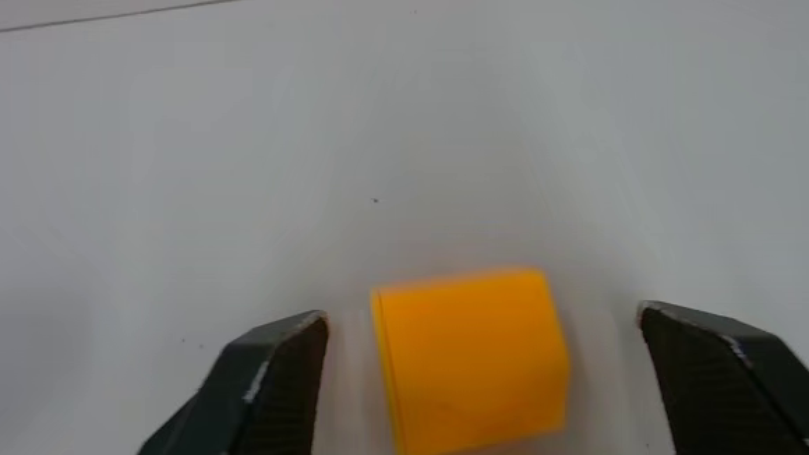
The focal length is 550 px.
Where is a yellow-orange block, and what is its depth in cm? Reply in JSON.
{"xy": [469, 357], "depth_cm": 9.3}
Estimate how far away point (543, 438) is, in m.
0.099
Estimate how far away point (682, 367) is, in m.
0.085
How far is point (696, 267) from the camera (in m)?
0.118
